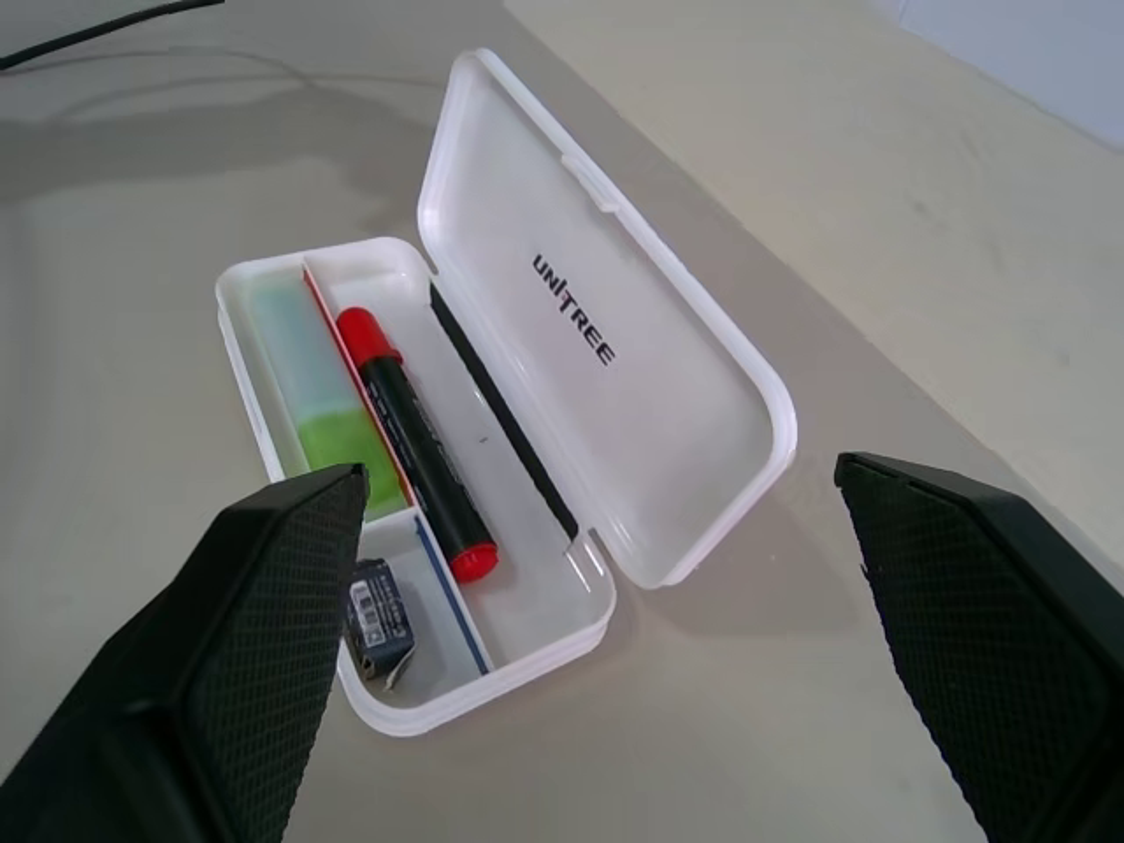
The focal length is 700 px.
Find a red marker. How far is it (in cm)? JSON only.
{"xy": [466, 543], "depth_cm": 22.3}
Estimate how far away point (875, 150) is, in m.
0.53
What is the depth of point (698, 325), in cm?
20.3
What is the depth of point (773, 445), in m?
0.18
